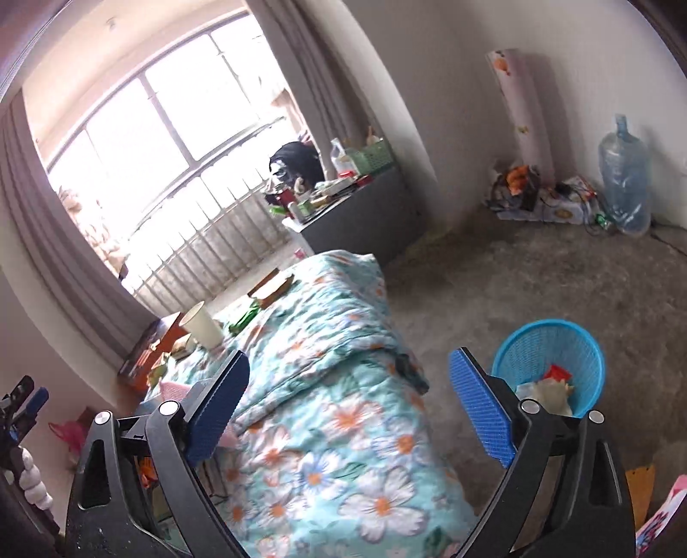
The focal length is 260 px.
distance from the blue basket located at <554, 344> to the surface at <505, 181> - 83.6 cm.
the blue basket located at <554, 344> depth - 46.6 cm.
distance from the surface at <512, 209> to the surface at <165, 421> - 127.4 cm.
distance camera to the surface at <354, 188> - 114.6 cm.
